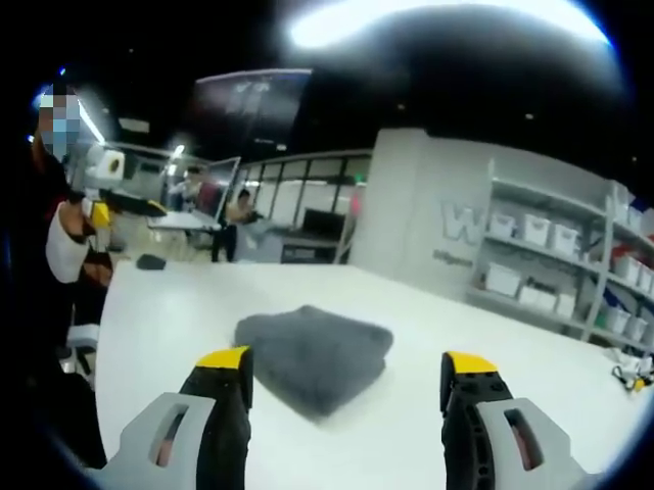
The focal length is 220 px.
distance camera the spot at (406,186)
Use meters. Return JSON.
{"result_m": 2.683}
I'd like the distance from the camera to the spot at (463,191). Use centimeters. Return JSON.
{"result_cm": 240.7}
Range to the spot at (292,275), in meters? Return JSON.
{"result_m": 0.804}
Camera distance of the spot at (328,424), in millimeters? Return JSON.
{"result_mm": 188}
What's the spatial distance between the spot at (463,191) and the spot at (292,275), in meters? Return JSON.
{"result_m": 2.547}
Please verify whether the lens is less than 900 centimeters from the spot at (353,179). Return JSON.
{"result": true}
